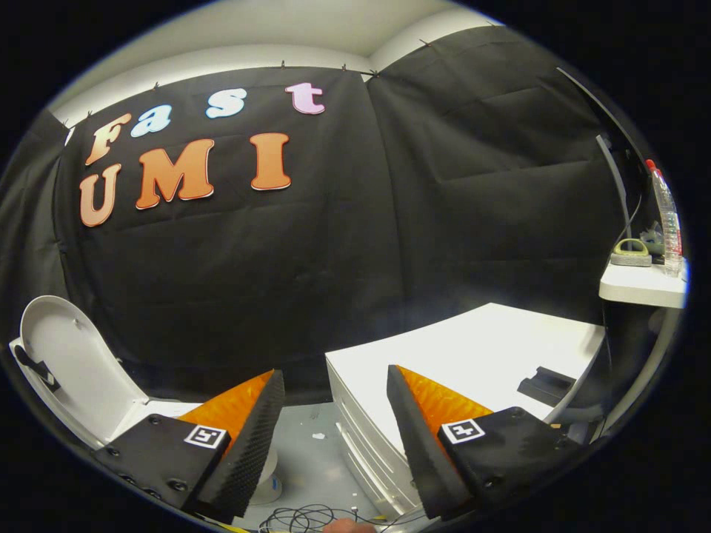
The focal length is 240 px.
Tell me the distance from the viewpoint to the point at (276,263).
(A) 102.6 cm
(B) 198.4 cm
A
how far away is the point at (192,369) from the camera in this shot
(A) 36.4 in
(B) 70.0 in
A
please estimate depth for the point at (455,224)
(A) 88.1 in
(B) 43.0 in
B
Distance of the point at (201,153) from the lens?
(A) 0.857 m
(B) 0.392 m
A
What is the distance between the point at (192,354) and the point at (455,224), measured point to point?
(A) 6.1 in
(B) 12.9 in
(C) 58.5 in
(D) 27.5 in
C
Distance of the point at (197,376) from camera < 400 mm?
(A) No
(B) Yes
A
